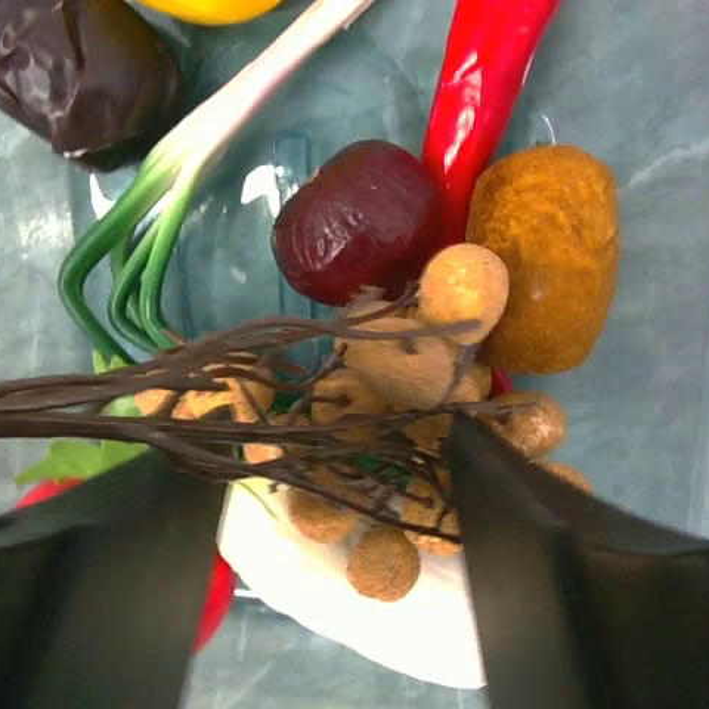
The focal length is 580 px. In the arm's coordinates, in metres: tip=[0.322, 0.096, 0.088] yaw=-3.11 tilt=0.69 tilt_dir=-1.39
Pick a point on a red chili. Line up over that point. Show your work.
Red chili: pixel (492, 40)
Spot straight below the gripper: (337, 423)
Offset right in the picture ≈ 0.039 m
Offset up in the picture ≈ 0.104 m
Picture right, in the arm's axes = (cos(yaw), sin(yaw)) = (cos(-3.11), sin(-3.11)) = (-1.000, -0.032)
Picture up, in the arm's axes = (-sin(yaw), cos(yaw)) = (0.032, -1.000)
Move = offset right · picture right + offset up · picture up = 0.039 · (-1.000, -0.032) + 0.104 · (0.032, -1.000) = (-0.036, -0.105) m
Target = tip + move = (0.322, 0.096) + (-0.036, -0.105) = (0.286, -0.009) m
Distance to move = √((-0.036)² + (-0.105)²) = 0.111 m
Lined up already (within 0.02 m)? 0.111 ≥ 0.02, so no
